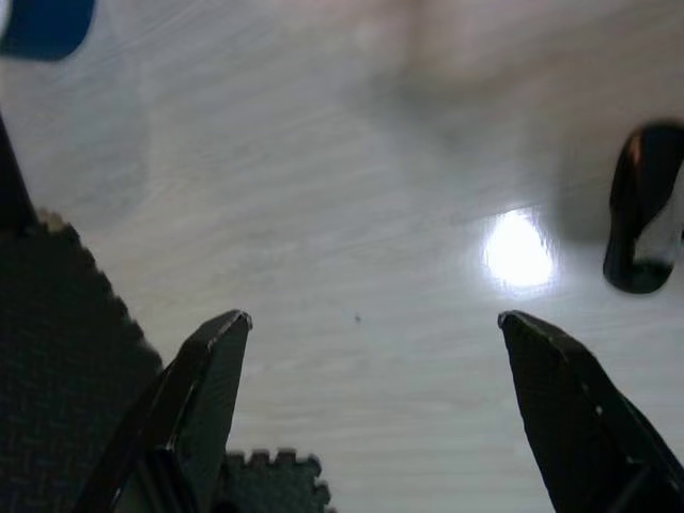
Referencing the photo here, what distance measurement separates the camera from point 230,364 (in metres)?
0.10

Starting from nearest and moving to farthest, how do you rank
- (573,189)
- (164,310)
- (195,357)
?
1. (195,357)
2. (573,189)
3. (164,310)

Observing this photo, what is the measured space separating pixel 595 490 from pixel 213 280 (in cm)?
66.0

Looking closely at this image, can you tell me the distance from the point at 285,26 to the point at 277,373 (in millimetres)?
503

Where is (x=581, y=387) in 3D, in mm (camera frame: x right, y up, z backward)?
(42, -23, -76)

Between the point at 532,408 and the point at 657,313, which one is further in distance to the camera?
the point at 657,313

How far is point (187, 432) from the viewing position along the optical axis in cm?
7.0

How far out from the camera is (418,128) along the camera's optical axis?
1.726 ft

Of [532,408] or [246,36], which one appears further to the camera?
[246,36]

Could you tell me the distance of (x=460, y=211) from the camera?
0.54 metres

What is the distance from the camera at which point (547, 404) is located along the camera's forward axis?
0.09m

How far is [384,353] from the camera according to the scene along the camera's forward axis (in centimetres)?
62.7

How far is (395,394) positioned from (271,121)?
1.397 feet

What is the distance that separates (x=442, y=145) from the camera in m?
0.52

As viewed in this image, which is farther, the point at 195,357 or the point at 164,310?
the point at 164,310

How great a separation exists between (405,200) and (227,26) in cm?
32.3

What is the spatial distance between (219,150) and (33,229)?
14.67 inches

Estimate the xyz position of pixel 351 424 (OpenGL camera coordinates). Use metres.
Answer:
(0.013, -0.267, -0.685)

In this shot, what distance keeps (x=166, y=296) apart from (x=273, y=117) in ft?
1.17

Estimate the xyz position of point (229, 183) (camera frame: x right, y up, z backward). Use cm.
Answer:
(-16.2, 10.3, -62.4)

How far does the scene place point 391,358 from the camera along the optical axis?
627 mm

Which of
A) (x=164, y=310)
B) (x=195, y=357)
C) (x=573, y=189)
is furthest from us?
(x=164, y=310)

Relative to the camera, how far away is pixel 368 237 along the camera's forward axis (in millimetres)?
584
